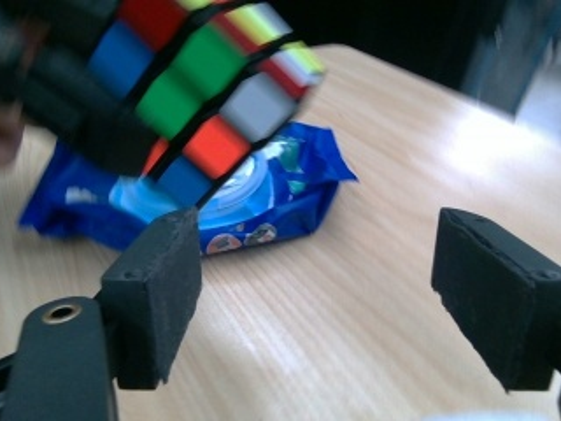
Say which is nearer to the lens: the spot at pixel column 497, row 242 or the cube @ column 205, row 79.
The spot at pixel column 497, row 242 is nearer.
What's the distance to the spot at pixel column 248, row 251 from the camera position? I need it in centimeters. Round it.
It's 25 centimeters away.
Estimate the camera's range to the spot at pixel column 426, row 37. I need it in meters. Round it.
1.24 meters.
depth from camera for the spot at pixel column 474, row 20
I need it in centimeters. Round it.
That's 119 centimeters.
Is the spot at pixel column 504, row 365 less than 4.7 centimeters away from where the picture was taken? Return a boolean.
false
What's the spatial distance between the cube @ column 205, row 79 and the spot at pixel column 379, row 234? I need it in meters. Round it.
About 0.20 meters.
